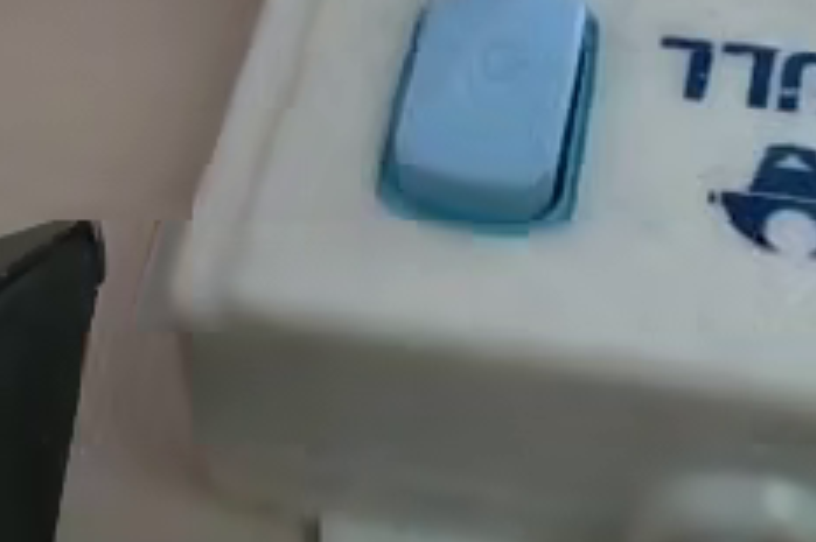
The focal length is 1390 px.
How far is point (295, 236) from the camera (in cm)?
8.7
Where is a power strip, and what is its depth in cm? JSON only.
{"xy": [772, 312], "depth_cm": 8.4}
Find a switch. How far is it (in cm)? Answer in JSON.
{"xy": [481, 148], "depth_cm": 8.8}
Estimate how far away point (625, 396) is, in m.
0.084
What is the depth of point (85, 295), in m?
0.101
